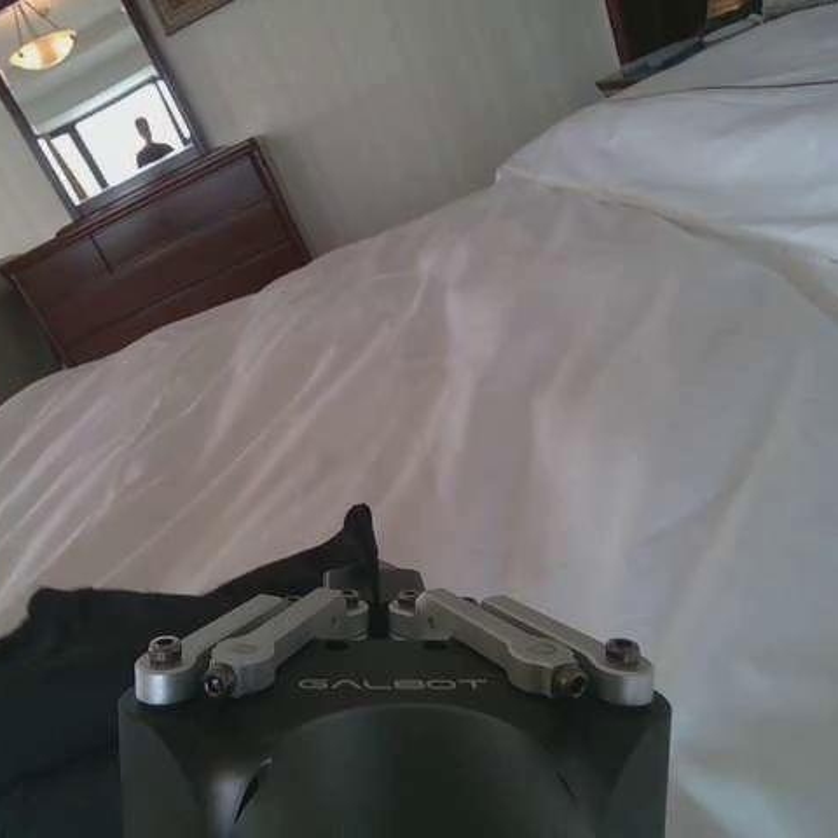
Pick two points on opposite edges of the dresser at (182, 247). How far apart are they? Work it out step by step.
Actual size ≈ 111.5 cm
Endpoints: (38, 319), (282, 198)
Size in the image = √((282 − 38)² + (319 − 198)²) = 272 px
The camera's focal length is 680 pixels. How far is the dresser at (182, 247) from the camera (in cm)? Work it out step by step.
Distance from the camera = focal length × actual size / size in the image = 680 × 111.5 / 272 = 278.8 cm
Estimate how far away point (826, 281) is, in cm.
48.3
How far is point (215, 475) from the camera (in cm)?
63.1
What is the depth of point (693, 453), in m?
0.37
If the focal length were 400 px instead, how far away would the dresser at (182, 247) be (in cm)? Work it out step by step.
Distance from the camera = focal length × actual size / size in the image = 400 × 111.5 / 272 = 164.0 cm
